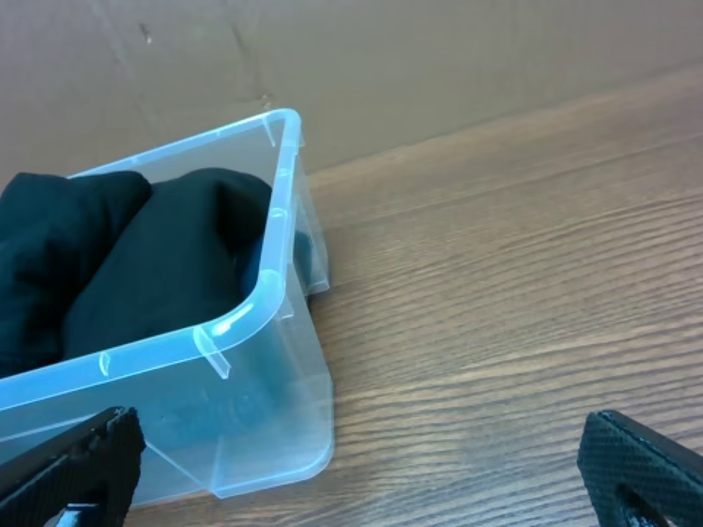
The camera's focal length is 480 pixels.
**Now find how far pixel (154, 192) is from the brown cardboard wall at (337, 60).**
12.6 inches

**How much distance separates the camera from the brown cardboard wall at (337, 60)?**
22.1 inches

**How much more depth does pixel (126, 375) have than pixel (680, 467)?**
4.9 inches

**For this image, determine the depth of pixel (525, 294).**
13.4 inches

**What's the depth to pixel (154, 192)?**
13.2 inches

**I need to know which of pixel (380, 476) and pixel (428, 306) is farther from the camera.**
pixel (428, 306)

